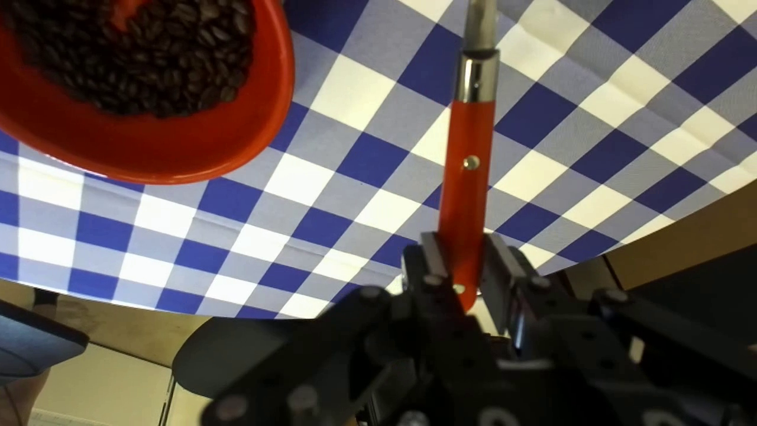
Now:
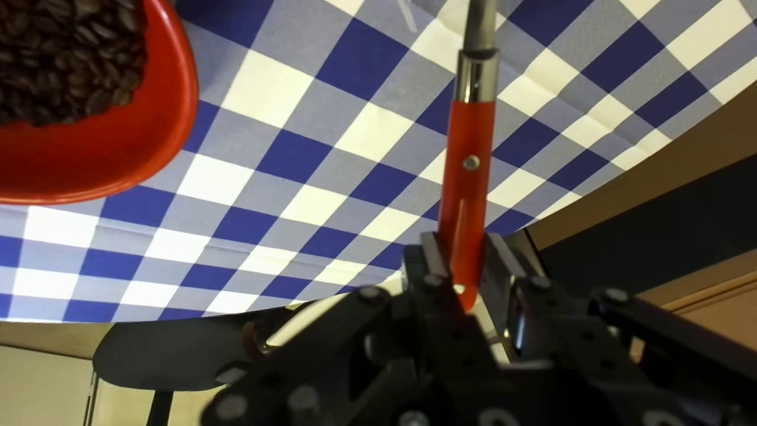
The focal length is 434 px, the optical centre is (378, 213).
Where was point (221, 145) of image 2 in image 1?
[307, 145]
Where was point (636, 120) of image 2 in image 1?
[739, 136]
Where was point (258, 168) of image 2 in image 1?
[338, 170]
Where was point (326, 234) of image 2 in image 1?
[397, 242]
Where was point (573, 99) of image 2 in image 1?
[664, 110]
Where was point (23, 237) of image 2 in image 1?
[134, 223]
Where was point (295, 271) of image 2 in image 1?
[365, 279]
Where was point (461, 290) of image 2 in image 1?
moved
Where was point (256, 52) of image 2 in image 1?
[345, 57]
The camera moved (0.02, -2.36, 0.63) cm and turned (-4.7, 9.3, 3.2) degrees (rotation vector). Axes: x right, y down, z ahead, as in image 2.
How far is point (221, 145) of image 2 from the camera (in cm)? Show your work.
In image 1: (307, 145)
Lens distortion: small
Corrected for the turn = (307, 145) rotated by (4.7, -9.3, -3.2) degrees = (225, 111)
Disparity in y = 111 - 145 = -34 px
Pixels from centre = 111 - 213 = -102 px
Depth = (focal length * move down - pixels from centre * move ahead) / disparity = (434 * (-2.36) - (-102) * 0.63) / (-34) = (-1024.24 - (-64.26)) / (-34) = -959.98 / (-34) = 28.2 cm
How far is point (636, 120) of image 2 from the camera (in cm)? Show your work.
In image 1: (739, 136)
Lens distortion: small
Corrected for the turn = (739, 136) rotated by (4.7, -9.3, -3.2) degrees = (633, 93)
Disparity in y = 93 - 120 = -27 px
Pixels from centre = 93 - 213 = -120 px
Depth = (focal length * move down - pixels from centre * move ahead) / disparity = (434 * (-2.36) - (-120) * 0.63) / (-27) = (-1024.24 - (-75.6)) / (-27) = -948.64 / (-27) = 35.1 cm
